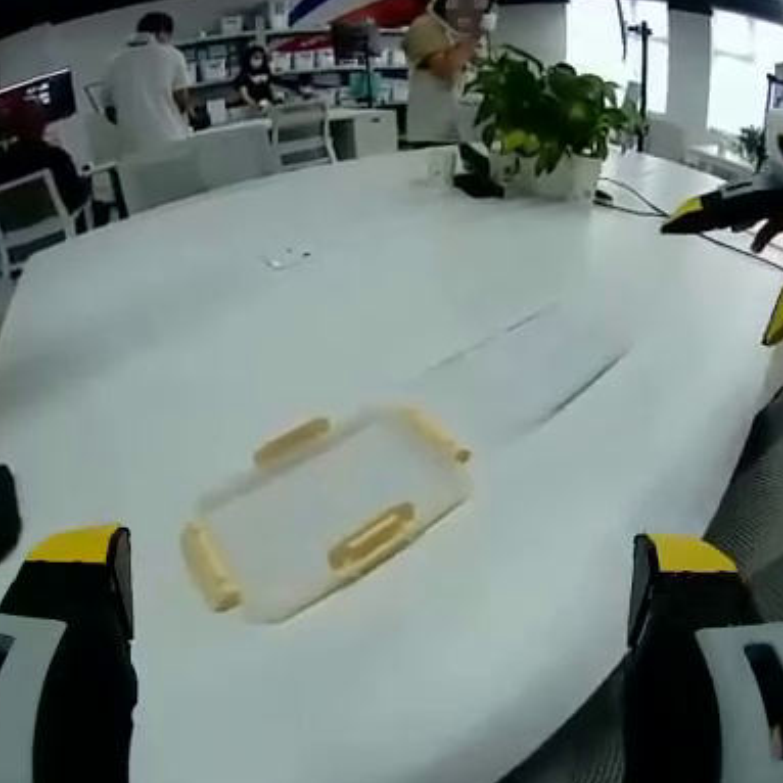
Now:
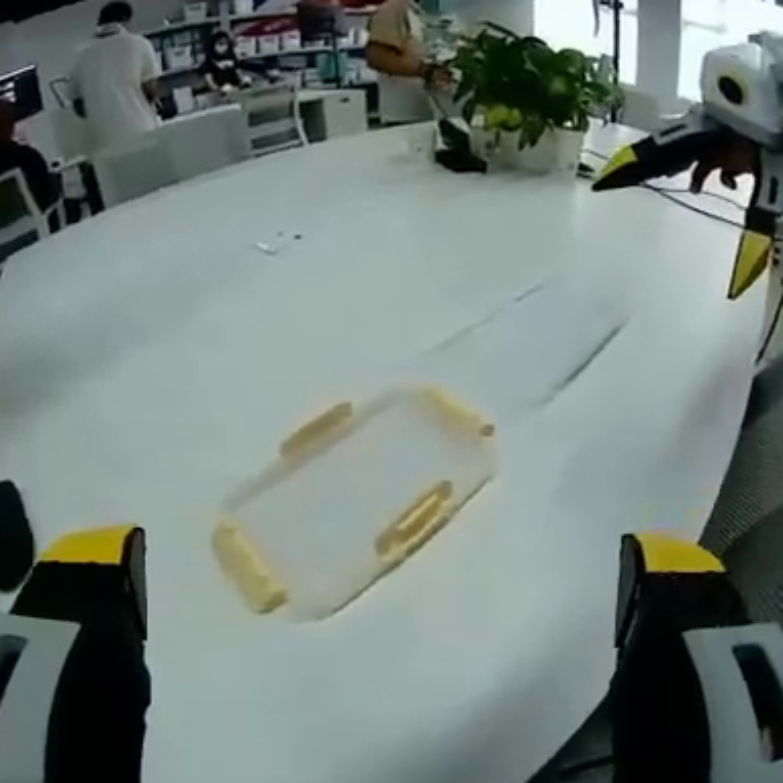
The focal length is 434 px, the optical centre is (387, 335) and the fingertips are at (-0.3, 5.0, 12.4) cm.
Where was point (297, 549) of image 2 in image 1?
[257, 555]
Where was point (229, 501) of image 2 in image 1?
[203, 505]
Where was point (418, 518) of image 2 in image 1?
[372, 537]
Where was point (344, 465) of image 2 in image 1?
[317, 479]
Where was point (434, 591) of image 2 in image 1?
[385, 610]
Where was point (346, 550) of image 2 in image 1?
[304, 563]
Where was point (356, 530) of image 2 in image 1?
[317, 543]
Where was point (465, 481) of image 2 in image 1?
[433, 504]
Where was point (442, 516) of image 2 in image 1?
[402, 537]
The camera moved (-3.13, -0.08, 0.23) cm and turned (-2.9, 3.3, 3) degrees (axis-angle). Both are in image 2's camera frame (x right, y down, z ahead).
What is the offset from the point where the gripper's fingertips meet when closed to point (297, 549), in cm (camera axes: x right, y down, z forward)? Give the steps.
Same point in image 1: (257, 555)
Lens distortion: too large to triangulate
Depth by eye ≈ 24.2 cm
Right of the camera ≈ -5.6 cm
Down from the camera ≈ 13.3 cm
Offset = (right, down, depth) − fingertips = (-5.6, 13.3, 24.2) − (-0.3, 5.0, 12.4) = (-5.3, 8.3, 11.8) cm
Would closing now pinch that exact spot? no
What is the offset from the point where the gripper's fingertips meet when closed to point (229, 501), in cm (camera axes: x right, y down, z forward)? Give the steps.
Same point in image 1: (203, 505)
Lens distortion: too large to triangulate
Depth by eye ≈ 26.9 cm
Right of the camera ≈ -10.8 cm
Down from the camera ≈ 11.4 cm
Offset = (right, down, depth) − fingertips = (-10.8, 11.4, 26.9) − (-0.3, 5.0, 12.4) = (-10.5, 6.4, 14.5) cm
Would closing now pinch that exact spot? no
